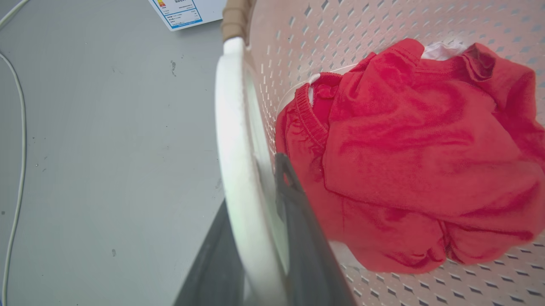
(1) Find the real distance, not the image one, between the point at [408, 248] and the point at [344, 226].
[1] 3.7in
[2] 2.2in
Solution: 2
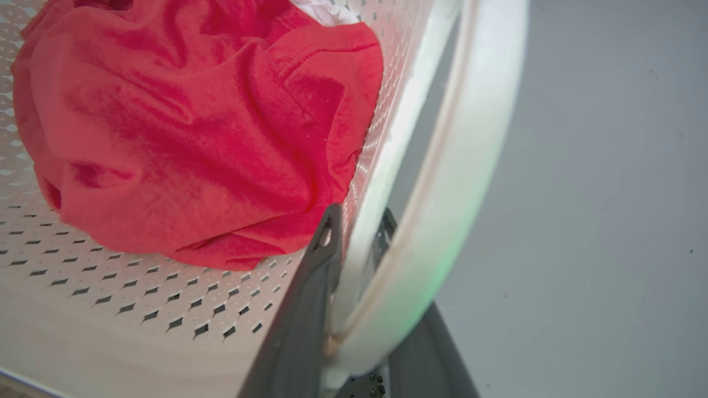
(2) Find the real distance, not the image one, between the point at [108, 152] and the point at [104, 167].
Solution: 0.4in.
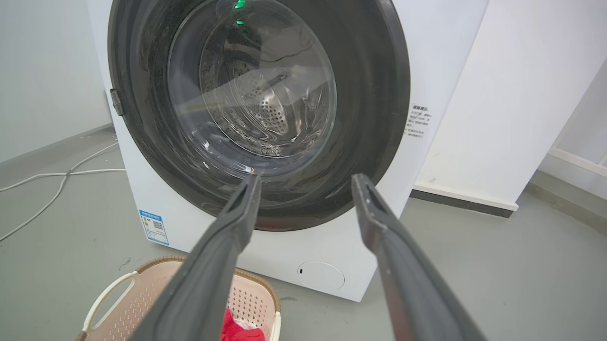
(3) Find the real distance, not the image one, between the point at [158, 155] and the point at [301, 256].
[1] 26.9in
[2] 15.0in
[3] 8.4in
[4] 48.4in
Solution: 2
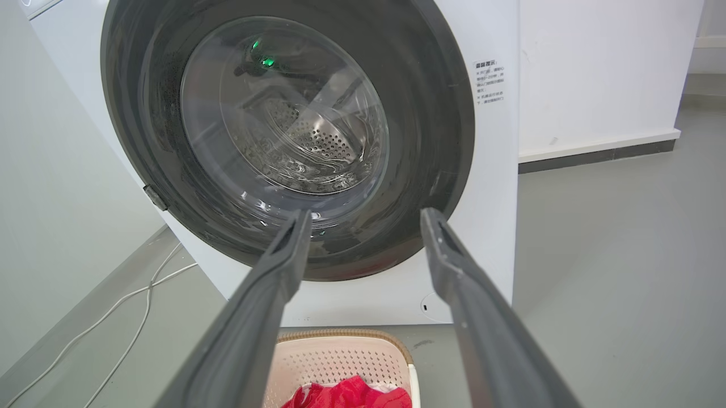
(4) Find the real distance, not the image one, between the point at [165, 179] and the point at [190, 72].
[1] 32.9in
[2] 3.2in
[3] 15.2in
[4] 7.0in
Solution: 4
